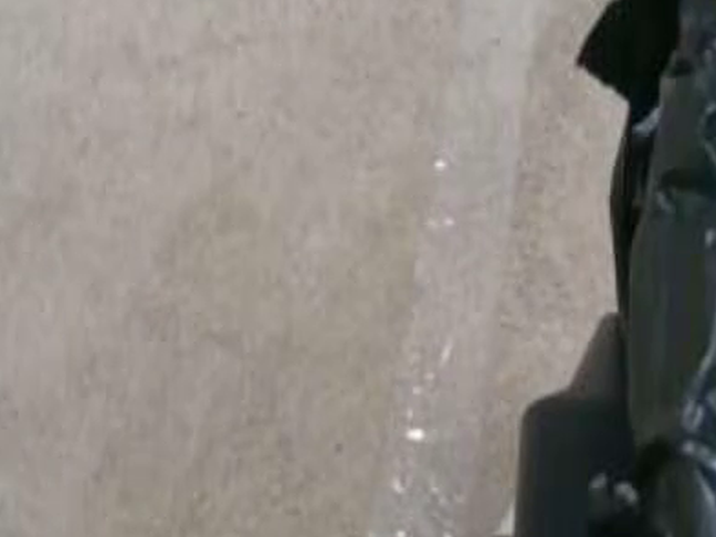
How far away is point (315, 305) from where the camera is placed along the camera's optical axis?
49.6 cm

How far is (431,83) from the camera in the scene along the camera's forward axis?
542 millimetres

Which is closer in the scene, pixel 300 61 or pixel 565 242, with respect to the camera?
pixel 565 242

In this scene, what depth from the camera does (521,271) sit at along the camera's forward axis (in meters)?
0.472

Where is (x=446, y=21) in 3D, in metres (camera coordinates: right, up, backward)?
(0.056, 0.112, -0.561)

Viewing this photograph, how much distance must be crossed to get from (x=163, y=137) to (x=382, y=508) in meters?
0.234

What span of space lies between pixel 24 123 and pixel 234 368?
20.6 centimetres

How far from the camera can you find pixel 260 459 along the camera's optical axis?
465 mm

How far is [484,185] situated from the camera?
501 mm

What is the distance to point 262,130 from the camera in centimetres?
55.8

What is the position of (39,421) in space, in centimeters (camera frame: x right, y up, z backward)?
(-16.4, -6.2, -51.0)

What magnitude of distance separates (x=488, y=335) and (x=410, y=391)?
0.046 meters

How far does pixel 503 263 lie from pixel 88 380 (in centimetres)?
22.6

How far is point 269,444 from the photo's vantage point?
0.467 meters

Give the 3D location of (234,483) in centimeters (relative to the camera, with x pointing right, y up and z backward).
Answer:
(-5.9, -8.1, -46.3)

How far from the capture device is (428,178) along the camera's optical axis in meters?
0.514

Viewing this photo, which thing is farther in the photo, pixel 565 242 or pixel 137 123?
pixel 137 123

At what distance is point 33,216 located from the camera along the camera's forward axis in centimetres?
57.3

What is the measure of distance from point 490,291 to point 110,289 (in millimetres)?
213

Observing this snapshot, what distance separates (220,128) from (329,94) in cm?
6.6
